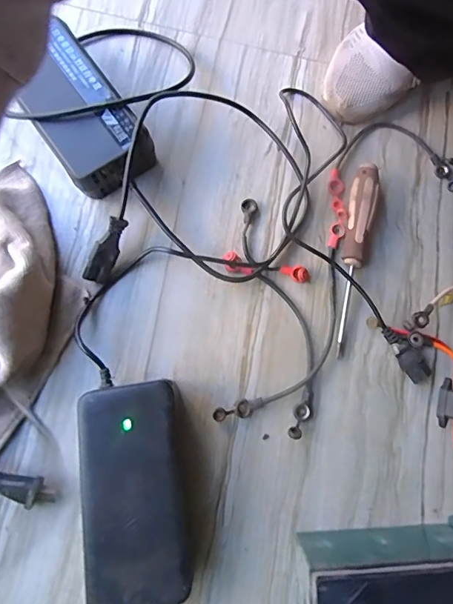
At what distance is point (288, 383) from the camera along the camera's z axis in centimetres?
44.6

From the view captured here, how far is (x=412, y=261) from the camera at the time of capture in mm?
466

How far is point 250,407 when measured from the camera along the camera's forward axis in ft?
1.45

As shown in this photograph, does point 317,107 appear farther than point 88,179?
Yes

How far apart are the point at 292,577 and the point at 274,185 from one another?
378 millimetres

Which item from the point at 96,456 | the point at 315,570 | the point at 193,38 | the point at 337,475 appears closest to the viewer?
the point at 315,570

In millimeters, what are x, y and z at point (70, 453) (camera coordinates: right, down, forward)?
(-133, 131, 439)

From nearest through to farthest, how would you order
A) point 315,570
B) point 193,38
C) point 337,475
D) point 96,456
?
1. point 315,570
2. point 96,456
3. point 337,475
4. point 193,38

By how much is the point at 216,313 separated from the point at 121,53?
315mm

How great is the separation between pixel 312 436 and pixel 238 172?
0.28 meters

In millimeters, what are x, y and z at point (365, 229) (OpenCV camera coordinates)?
(148, -77, 446)

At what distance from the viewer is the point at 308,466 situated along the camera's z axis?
0.44 metres

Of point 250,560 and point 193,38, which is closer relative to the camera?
point 250,560

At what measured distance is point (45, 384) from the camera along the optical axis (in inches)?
17.71

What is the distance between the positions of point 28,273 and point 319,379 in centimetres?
28.2

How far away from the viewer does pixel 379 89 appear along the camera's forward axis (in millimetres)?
459

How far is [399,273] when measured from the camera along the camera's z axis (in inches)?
18.29

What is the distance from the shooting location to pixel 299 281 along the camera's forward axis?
458mm

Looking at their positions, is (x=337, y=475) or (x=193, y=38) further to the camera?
(x=193, y=38)

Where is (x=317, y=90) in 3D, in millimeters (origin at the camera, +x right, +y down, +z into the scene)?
(109, -251, 492)

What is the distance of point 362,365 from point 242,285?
0.15 meters

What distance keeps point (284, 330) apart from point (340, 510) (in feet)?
0.57

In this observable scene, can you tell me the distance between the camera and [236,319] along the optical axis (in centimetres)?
46.0
